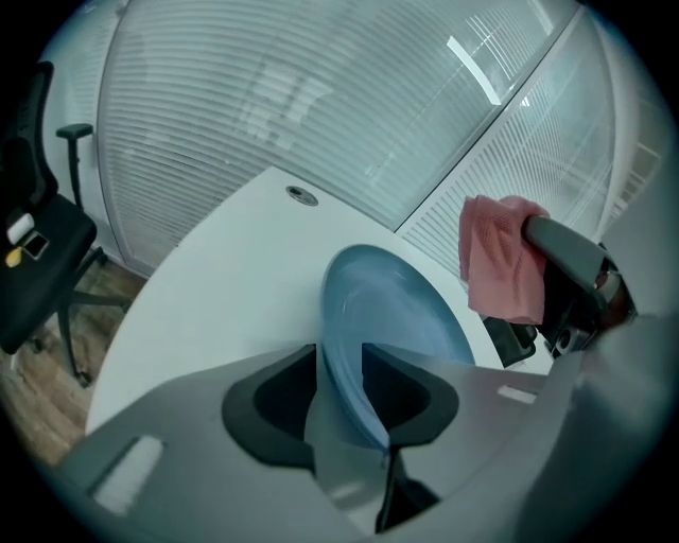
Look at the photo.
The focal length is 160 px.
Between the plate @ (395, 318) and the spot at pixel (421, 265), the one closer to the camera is the plate @ (395, 318).
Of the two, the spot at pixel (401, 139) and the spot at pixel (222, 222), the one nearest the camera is the spot at pixel (222, 222).
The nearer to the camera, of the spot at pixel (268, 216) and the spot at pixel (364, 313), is the spot at pixel (364, 313).
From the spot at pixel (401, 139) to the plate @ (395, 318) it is 400 mm.
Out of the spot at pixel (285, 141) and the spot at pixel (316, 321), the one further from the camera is the spot at pixel (285, 141).
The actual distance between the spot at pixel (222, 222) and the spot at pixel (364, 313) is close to 173 mm.
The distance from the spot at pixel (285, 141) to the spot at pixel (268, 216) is 250 mm.
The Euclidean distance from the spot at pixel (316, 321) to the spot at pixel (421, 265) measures 371 mm.
